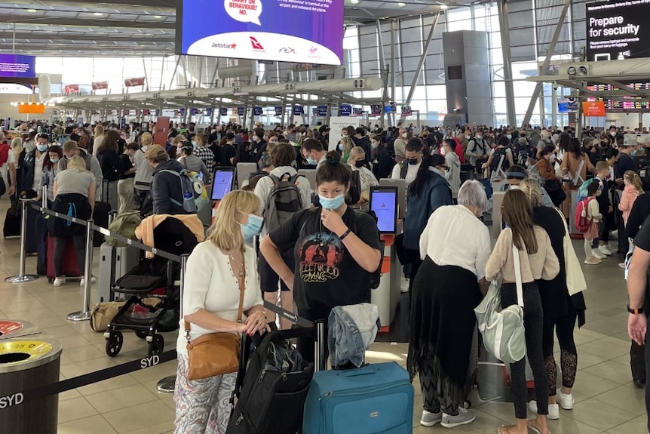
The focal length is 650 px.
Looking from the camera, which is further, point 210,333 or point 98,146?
point 98,146

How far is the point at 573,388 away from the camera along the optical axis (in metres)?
4.94

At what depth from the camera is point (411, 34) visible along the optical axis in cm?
3294

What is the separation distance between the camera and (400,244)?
6.43 meters

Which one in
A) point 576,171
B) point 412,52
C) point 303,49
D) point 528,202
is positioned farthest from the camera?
point 412,52

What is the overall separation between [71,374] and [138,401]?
857mm

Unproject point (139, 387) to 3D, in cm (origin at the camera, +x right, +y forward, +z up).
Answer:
(-139, 488, -127)

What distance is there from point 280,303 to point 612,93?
30.9 ft

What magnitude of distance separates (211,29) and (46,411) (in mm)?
10482

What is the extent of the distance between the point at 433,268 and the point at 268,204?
1.81 meters

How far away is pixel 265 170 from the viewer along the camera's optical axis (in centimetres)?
641

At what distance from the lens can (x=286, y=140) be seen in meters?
11.8

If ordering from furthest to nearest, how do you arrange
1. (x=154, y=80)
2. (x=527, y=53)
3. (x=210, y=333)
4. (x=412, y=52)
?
(x=154, y=80)
(x=412, y=52)
(x=527, y=53)
(x=210, y=333)

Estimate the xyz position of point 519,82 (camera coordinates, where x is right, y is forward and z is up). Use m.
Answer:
(8.38, 28.23, 5.79)

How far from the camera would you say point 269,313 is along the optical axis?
140 inches

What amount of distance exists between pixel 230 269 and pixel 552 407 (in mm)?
2656

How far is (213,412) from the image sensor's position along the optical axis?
316cm

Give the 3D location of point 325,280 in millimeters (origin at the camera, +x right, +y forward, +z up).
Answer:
(2, 3285, -318)

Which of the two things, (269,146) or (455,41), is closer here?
(269,146)

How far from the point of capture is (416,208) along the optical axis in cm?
596

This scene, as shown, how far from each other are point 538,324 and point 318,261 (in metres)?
1.67

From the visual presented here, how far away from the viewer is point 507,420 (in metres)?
4.42
